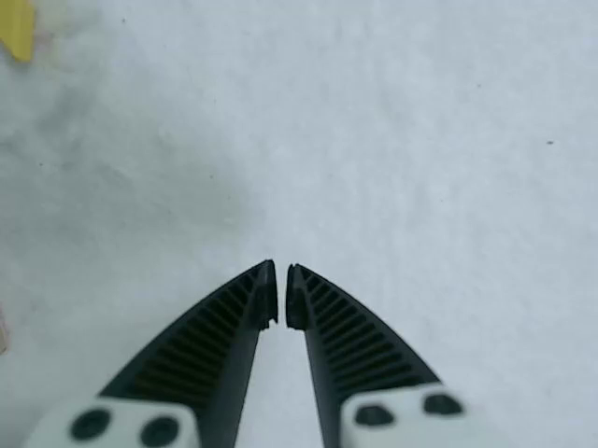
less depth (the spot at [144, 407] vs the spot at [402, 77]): The spot at [144, 407]
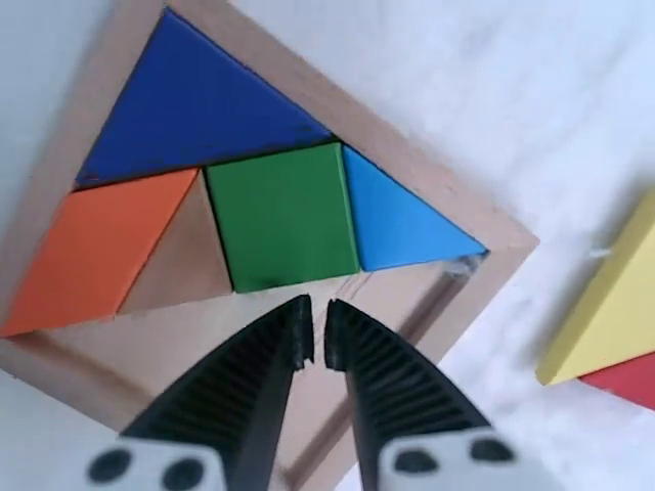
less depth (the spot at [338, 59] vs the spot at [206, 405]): The spot at [206, 405]
